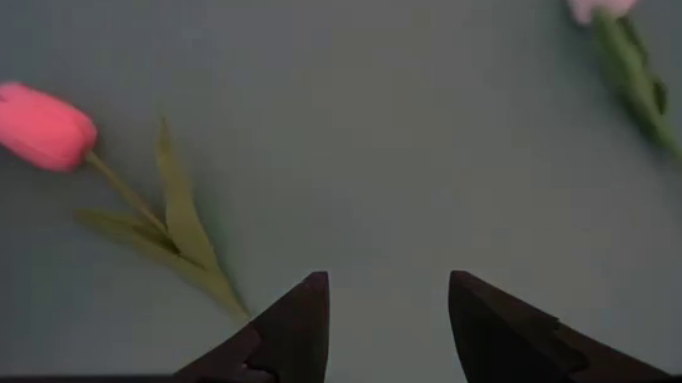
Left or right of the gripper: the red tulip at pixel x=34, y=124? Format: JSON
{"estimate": "left"}
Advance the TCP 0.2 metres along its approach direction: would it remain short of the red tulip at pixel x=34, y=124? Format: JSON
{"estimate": false}
